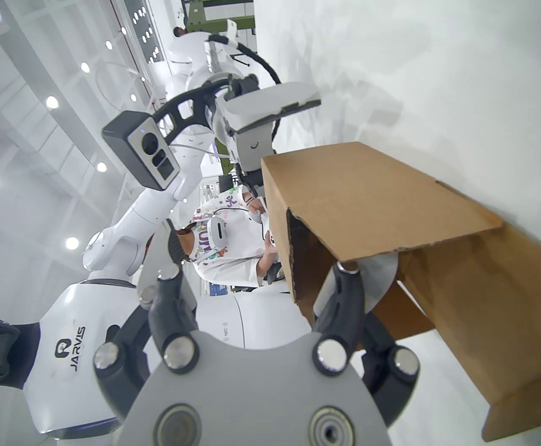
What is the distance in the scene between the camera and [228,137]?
7.83 inches

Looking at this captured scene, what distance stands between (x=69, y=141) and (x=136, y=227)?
226.33 inches

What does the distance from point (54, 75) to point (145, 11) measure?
333.7cm

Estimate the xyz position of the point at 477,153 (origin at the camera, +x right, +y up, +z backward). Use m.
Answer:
(0.086, 0.023, -0.075)

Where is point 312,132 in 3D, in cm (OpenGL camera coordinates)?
(5.7, 9.7, -24.4)

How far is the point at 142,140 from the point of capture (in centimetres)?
15.7

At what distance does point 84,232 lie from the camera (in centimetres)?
431.1

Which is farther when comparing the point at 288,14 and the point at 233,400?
the point at 288,14

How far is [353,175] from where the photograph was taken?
10.7cm

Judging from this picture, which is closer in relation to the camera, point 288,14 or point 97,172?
point 288,14

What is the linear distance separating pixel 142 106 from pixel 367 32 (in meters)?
8.351

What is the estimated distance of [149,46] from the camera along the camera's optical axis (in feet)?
19.444

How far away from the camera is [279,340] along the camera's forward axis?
0.463 metres

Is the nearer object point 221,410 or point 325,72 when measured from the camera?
point 221,410

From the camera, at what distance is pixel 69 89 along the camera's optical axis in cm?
413.8

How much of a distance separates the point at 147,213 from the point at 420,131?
1.831 feet

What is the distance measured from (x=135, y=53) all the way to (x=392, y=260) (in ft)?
28.796

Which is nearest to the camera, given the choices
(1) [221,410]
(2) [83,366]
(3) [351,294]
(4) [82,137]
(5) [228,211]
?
(1) [221,410]

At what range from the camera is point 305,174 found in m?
0.112

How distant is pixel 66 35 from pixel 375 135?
7208 mm

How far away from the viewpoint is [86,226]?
4.385 m

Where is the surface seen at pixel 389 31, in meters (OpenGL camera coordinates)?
(0.068, 0.099, -0.102)

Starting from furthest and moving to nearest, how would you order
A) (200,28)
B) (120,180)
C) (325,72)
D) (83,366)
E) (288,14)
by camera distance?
(120,180)
(200,28)
(83,366)
(288,14)
(325,72)
